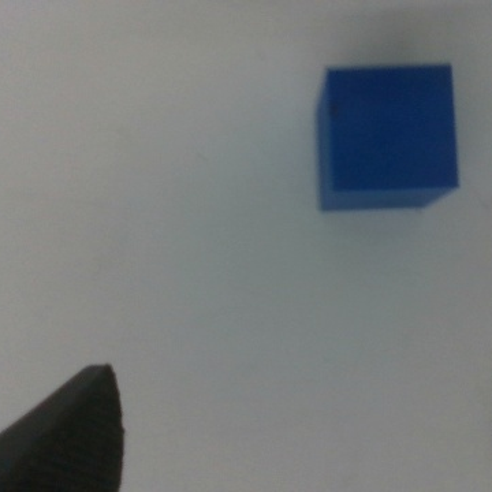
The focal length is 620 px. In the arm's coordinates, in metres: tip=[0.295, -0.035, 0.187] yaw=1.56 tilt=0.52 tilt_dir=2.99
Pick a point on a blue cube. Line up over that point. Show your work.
Blue cube: pixel (386, 107)
Where the gripper would land: (278, 368)
Gap right in the picture ≈ 0.042 m
Gap up in the picture ≈ 0.103 m
Picture right, in the arm's axes = (cos(yaw), sin(yaw)) = (cos(1.56), sin(1.56)) = (0.011, 1.000)
Picture up, in the arm's axes = (-sin(yaw), cos(yaw)) = (-1.000, 0.011)
Move = gap right × picture right + gap up × picture up = 0.042 × (0.011, 1.000) + 0.103 × (-1.000, 0.011) = (-0.103, 0.043) m
Target = tip + move = (0.295, -0.035) + (-0.103, 0.043) = (0.192, 0.008) m
Distance to move = √((-0.103)² + 0.043²) = 0.112 m
Already lined up (within 0.02 m)? 0.112 ≥ 0.02, so no
